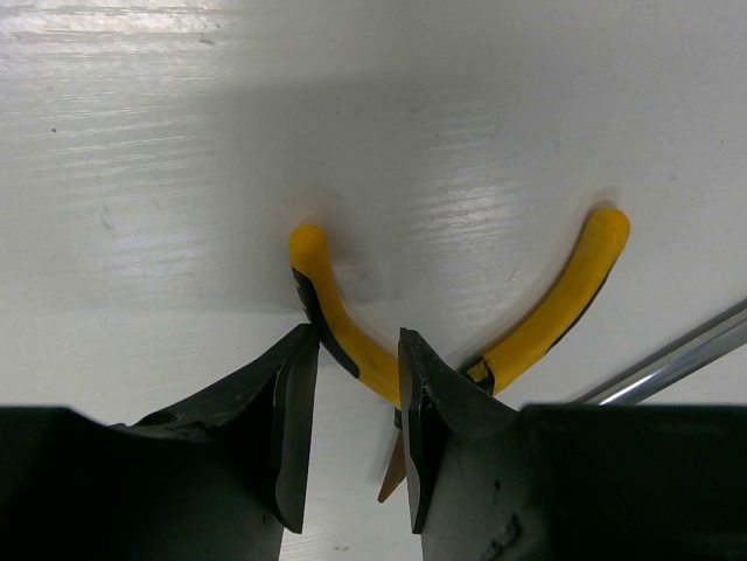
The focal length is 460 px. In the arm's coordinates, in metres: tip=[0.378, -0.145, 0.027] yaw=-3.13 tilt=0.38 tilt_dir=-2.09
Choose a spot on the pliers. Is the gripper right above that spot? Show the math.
Pliers: pixel (602, 240)
Where the gripper would land: (350, 317)
Gap right in the picture ≈ 0.085 m
Gap up in the picture ≈ 0.026 m
Picture right, in the arm's axes = (cos(yaw), sin(yaw)) = (cos(-3.13), sin(-3.13)) = (-1.000, -0.012)
Picture up, in the arm's axes = (-sin(yaw), cos(yaw)) = (0.012, -1.000)
Move = gap right · picture right + gap up · picture up = 0.085 · (-1.000, -0.012) + 0.026 · (0.012, -1.000) = (-0.085, -0.027) m
Target = tip + move = (0.378, -0.145) + (-0.085, -0.027) = (0.293, -0.172) m
Distance to move = √((-0.085)² + (-0.027)²) = 0.089 m
Lined up (within 0.02 m)? 0.089 ≥ 0.02, so no
